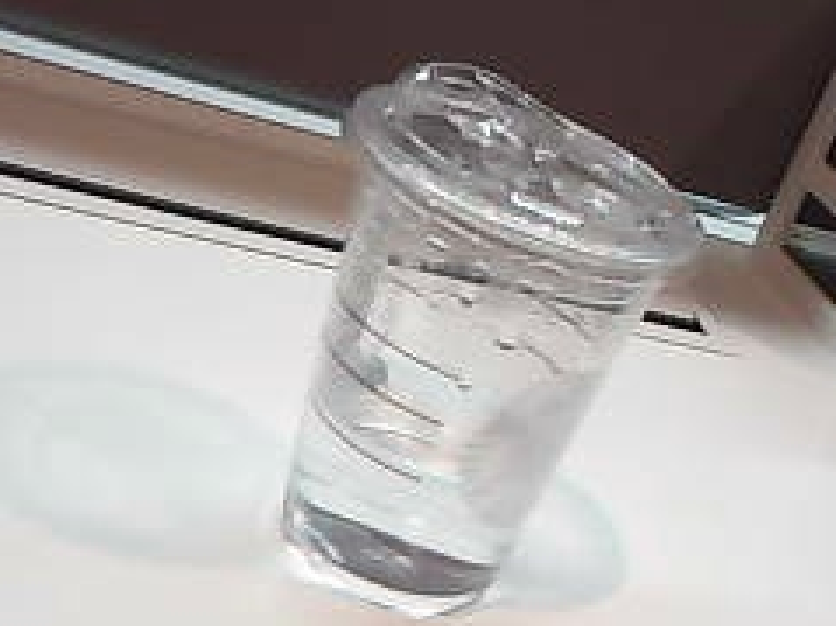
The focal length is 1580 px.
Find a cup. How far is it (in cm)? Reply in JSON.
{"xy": [512, 246], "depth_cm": 36.6}
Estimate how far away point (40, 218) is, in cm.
55.3
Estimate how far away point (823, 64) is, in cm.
78.2
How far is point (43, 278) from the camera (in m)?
0.52
